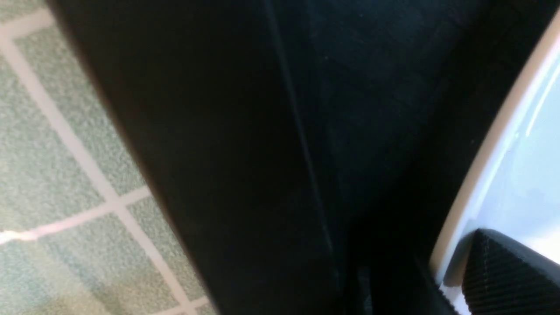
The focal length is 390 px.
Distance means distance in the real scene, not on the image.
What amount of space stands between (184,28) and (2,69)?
0.04 m

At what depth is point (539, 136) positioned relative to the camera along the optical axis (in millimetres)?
100

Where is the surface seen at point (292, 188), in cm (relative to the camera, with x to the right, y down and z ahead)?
(0.2, 0.4, 6.2)

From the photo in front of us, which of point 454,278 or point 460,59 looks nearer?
point 460,59

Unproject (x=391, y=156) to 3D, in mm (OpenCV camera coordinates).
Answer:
(27, -2, 98)

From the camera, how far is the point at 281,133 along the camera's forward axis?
5.6 cm

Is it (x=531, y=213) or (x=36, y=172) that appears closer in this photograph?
(x=36, y=172)

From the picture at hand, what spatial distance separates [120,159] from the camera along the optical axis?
0.267 feet

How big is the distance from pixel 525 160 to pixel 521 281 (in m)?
0.03

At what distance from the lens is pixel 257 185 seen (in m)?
0.06

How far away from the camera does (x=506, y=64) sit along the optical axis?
0.09 metres

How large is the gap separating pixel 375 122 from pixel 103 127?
0.192ft

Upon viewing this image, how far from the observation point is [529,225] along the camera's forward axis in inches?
4.54

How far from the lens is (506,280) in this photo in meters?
0.09

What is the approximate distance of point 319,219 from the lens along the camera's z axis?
0.220ft

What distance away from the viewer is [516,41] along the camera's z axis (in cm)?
8.9

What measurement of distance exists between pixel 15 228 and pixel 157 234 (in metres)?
0.03

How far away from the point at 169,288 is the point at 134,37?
0.08 metres

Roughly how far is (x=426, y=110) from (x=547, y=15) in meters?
0.03

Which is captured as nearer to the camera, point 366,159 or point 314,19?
point 314,19

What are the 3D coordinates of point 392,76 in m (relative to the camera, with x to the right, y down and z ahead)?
(0.024, -0.019, 0.087)

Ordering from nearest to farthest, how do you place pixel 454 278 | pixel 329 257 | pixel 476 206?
pixel 329 257
pixel 476 206
pixel 454 278

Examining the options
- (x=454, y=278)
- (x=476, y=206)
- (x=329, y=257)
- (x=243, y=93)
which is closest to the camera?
(x=243, y=93)
